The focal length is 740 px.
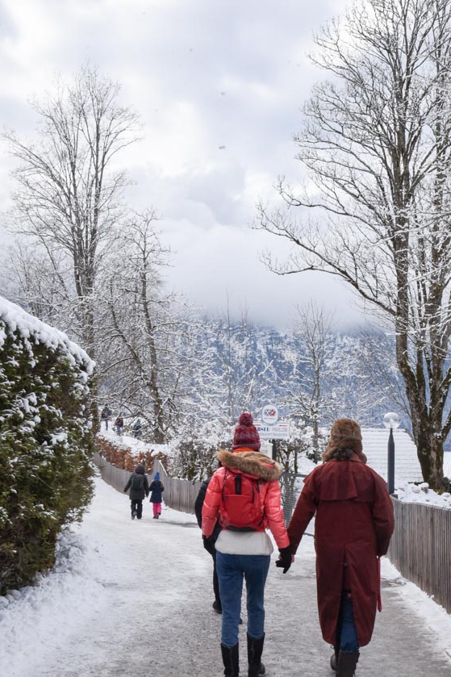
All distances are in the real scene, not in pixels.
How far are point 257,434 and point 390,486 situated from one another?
12.7m

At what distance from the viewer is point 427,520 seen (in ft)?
29.3

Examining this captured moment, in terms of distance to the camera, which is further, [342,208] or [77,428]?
[342,208]

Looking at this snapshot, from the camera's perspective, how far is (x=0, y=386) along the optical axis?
21.8 feet

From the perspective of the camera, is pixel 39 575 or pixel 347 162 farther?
pixel 347 162

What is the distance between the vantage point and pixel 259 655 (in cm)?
547

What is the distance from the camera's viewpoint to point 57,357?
333 inches

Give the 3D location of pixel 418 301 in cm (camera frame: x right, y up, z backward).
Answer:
(489, 94, -1855)

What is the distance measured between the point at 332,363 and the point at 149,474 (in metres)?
28.8

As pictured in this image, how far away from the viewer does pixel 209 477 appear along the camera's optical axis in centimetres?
2459

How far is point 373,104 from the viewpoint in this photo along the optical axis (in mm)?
19551

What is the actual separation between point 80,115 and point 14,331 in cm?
2507

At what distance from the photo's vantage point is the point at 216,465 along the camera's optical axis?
82.0ft

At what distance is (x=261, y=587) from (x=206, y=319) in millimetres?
34508

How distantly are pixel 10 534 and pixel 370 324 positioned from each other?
22650 mm

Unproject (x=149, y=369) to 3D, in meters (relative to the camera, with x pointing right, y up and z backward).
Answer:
(-3.43, -1.38, -33.38)

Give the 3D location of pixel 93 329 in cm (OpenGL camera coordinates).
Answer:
(-548, 37, -3053)

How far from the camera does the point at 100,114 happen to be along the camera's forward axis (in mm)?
30469

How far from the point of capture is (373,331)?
113 ft

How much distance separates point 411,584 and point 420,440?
10538 millimetres

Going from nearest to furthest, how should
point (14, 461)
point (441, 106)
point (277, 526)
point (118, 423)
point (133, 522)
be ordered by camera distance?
1. point (277, 526)
2. point (14, 461)
3. point (441, 106)
4. point (133, 522)
5. point (118, 423)

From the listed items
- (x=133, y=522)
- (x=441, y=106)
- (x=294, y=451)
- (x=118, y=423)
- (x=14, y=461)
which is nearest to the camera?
(x=14, y=461)

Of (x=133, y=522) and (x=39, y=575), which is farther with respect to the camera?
(x=133, y=522)
